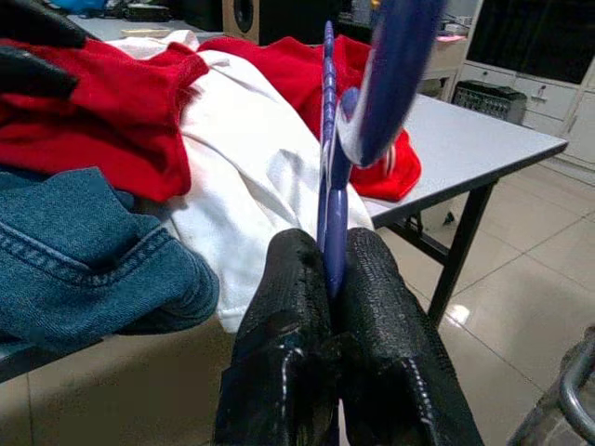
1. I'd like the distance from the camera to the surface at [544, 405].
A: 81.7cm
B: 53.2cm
B
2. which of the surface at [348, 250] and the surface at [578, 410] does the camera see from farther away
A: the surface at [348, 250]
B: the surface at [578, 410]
B
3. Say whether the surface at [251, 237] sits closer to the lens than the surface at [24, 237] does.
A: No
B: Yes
A
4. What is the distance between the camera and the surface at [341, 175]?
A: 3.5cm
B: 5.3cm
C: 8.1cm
C
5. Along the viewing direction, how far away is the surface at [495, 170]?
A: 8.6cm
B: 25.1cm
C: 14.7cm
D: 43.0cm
D
